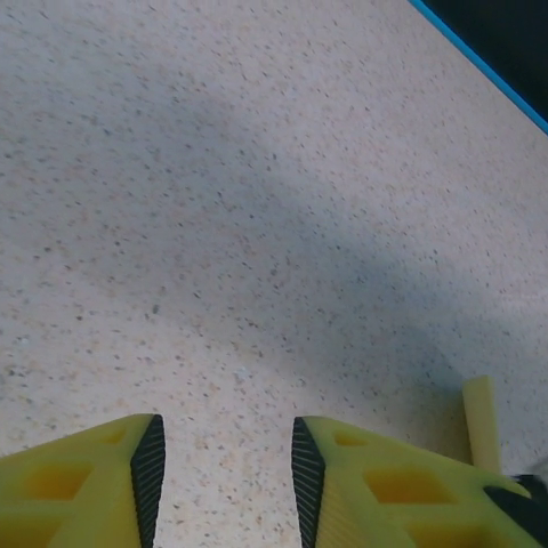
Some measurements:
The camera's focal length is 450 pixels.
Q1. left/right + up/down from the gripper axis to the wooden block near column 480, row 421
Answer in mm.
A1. right 184; down 171

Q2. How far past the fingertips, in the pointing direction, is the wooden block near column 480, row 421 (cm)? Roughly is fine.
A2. 17

